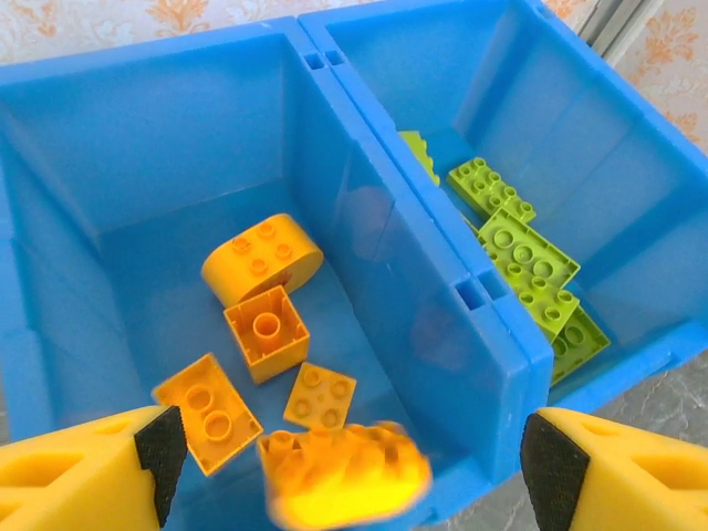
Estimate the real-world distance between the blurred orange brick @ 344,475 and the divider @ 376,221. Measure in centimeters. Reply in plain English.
roughly 10.6 centimeters
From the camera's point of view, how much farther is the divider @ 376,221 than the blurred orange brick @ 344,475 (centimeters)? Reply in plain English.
4.1 centimeters behind.
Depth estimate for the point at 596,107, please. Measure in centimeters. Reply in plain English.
It's 24.7 centimeters away.
